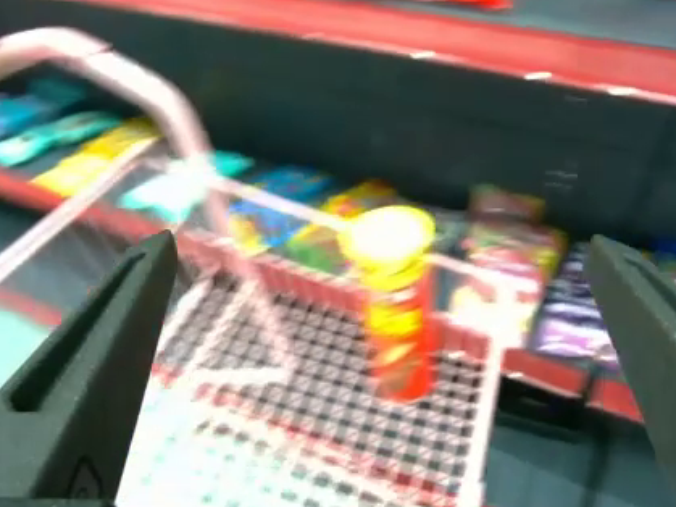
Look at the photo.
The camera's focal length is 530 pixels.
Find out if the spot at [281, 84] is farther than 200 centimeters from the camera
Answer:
no
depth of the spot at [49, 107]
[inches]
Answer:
46.3
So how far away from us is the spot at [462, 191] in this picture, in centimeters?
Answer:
92.2
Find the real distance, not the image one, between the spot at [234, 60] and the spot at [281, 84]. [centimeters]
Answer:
9.9
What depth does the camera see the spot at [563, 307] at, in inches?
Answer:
28.6
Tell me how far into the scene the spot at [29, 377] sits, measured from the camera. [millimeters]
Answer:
81
